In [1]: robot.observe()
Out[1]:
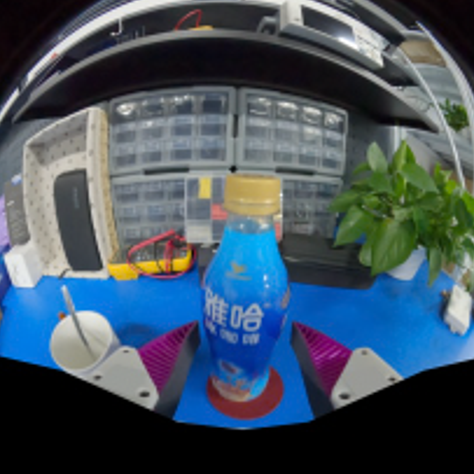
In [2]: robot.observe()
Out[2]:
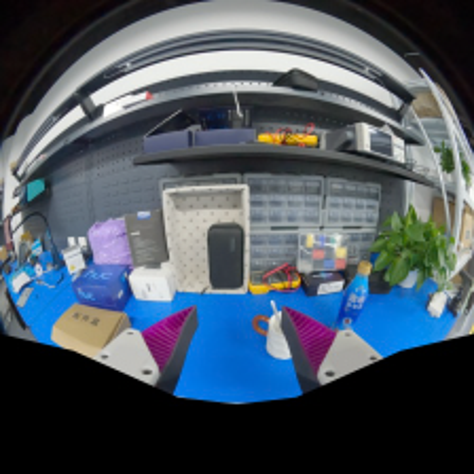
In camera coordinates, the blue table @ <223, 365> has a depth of 34.2 cm.
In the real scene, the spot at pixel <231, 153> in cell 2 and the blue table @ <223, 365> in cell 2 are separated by 51.6 cm, point to point.
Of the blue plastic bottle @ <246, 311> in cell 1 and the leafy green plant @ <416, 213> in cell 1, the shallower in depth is the blue plastic bottle.
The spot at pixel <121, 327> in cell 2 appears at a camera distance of 37.3 cm.
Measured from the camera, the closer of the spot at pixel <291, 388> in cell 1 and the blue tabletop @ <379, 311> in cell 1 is the spot at pixel <291, 388> in cell 1.
